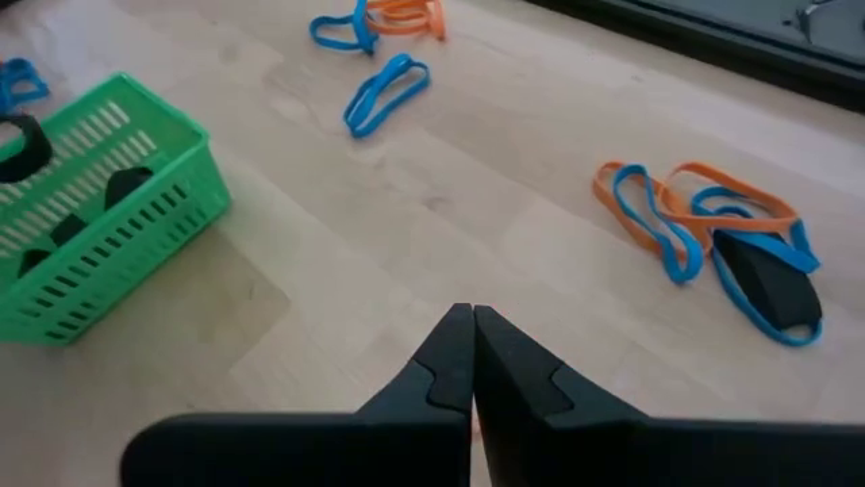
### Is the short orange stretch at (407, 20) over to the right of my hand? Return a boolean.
false

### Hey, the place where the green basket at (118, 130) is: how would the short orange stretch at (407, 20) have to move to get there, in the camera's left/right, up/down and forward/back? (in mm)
left by 191; down by 110; back by 72

